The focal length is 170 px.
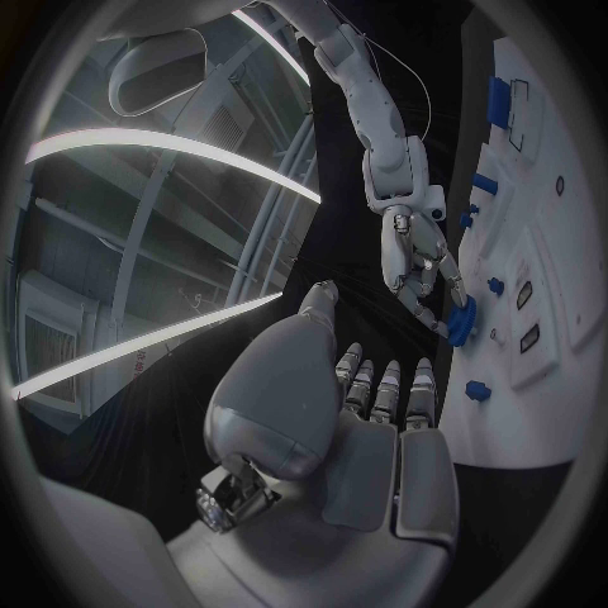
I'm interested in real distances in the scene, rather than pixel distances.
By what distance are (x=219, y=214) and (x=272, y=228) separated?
2.545ft

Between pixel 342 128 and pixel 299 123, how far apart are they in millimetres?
1928

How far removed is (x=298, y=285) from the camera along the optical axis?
1.49 meters

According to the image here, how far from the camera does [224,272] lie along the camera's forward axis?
228.1cm

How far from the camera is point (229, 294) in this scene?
7.670ft

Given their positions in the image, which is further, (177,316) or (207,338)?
(177,316)

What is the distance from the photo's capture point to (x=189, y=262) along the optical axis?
1.88 m

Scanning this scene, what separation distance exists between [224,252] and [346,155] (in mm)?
1772

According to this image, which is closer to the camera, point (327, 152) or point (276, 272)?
point (327, 152)

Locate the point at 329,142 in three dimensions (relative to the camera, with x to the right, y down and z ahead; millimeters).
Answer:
(195, -1110, 1235)

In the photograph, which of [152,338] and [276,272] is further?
[276,272]

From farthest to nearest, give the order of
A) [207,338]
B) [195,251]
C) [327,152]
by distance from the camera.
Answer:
[195,251]
[327,152]
[207,338]

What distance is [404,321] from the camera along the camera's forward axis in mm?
916

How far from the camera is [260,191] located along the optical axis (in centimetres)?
224.7

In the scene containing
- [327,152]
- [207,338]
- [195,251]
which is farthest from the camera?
[195,251]

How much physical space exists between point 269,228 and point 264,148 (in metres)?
1.04

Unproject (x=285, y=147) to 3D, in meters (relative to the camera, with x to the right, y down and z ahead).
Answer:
(-0.353, -2.063, 2.400)

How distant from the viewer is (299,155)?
7.609 feet

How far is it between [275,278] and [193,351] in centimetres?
183.9

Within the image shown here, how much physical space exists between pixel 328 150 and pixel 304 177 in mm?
1251

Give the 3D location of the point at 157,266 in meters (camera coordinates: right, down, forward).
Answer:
(-1.776, -0.363, 1.596)

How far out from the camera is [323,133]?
1220 mm

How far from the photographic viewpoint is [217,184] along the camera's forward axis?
1.79 metres
